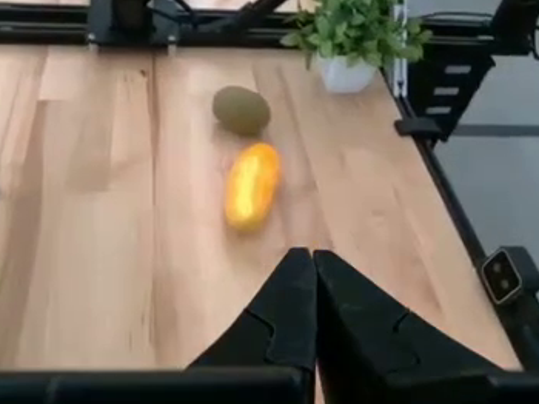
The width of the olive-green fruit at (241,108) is 7.0 centimeters.
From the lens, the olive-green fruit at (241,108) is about 59.0 centimeters away.
